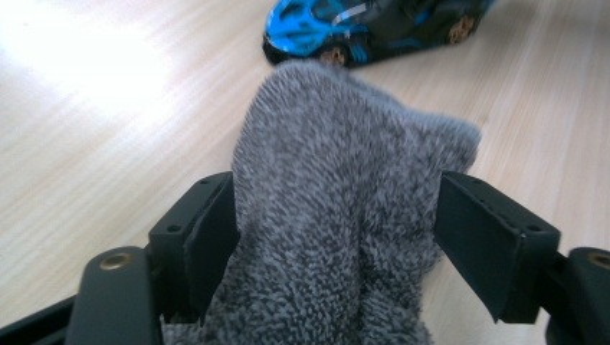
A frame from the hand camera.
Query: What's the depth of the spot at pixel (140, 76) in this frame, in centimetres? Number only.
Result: 20
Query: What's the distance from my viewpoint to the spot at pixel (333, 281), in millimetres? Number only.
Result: 87
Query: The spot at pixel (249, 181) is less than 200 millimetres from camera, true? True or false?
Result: True.
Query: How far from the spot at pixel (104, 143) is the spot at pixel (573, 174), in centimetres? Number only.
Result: 24
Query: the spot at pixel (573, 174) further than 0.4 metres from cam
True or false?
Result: False.
